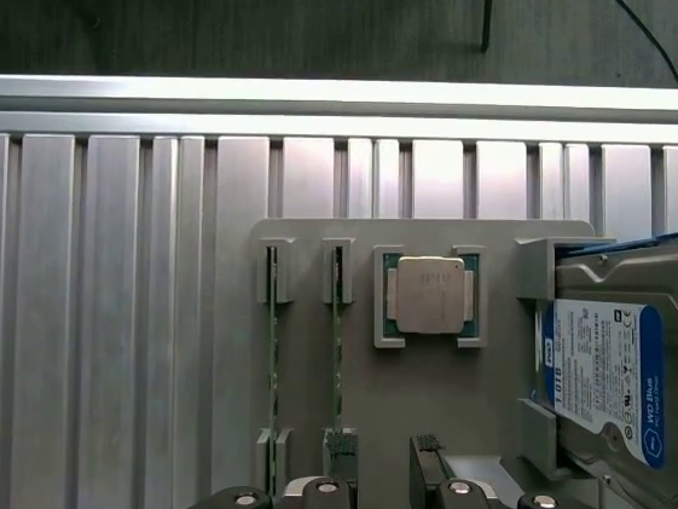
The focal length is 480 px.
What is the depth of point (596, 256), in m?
0.214
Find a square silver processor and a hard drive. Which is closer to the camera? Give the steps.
Square silver processor: at (429, 282), depth ~ 26.9 cm
Hard drive: at (644, 327), depth ~ 17.7 cm
Compare the depths: 17.7 < 26.9
Closer to the camera: hard drive
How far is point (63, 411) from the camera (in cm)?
28.3
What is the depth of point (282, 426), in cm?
27.8
